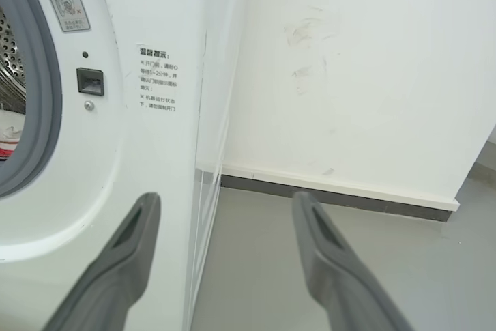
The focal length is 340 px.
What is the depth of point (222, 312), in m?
0.670
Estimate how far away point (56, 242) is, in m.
0.387
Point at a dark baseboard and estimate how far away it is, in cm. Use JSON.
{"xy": [236, 182], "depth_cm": 102.7}
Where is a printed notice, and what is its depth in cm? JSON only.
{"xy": [159, 72], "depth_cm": 26.1}
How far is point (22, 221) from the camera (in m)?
0.401
